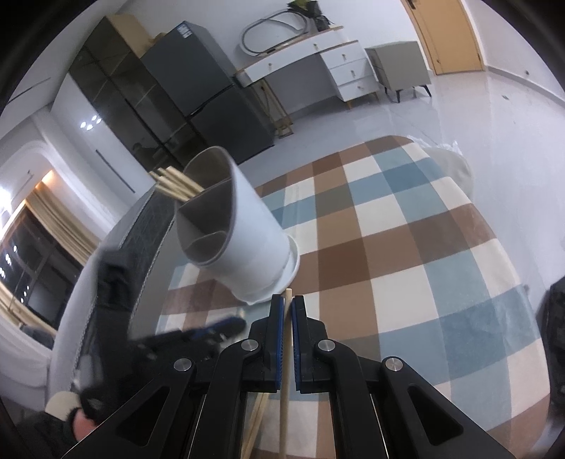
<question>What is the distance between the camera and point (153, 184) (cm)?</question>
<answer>200.1</answer>
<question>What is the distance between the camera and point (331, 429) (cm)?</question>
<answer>14.5</answer>
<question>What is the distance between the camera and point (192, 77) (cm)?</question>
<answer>116.8</answer>
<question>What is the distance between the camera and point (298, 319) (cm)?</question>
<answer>9.7</answer>
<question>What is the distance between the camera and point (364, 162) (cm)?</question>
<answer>36.3</answer>
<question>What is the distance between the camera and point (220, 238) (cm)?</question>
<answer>21.5</answer>
